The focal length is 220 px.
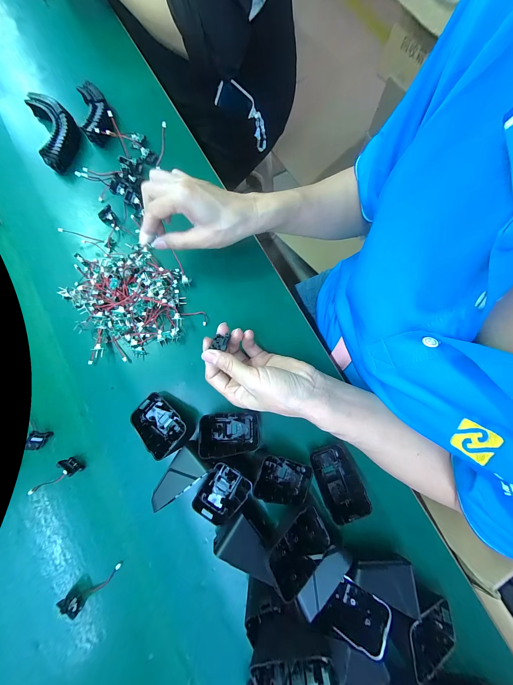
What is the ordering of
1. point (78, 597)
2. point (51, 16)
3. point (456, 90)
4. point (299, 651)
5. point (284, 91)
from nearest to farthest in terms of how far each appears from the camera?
1. point (456, 90)
2. point (299, 651)
3. point (78, 597)
4. point (51, 16)
5. point (284, 91)

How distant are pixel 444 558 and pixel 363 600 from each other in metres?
0.108

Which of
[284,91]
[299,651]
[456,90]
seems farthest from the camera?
[284,91]

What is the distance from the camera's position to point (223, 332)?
0.784 ft

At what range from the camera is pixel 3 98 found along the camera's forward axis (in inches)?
14.57

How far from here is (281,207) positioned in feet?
0.833

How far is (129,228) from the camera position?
327 millimetres

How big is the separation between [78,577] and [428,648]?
37.0 cm

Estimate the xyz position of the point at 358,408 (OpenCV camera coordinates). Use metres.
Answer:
(0.104, 0.067, 0.227)

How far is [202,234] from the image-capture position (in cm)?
24.6

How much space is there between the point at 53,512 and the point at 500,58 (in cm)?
51.6

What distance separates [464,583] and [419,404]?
0.241m

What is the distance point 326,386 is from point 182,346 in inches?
7.47

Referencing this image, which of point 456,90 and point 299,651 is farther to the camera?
point 299,651

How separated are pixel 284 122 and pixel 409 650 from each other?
1031 mm

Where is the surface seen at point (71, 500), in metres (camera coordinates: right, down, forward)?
(-0.216, 0.184, 0.261)

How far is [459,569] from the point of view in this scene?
25.3 centimetres

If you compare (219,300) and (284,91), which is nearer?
(219,300)

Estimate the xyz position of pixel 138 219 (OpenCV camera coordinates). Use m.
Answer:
(-0.169, -0.176, 0.321)

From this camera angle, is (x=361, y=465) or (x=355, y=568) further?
(x=361, y=465)

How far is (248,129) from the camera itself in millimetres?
542

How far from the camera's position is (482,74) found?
11.9 cm

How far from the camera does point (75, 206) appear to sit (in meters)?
0.331
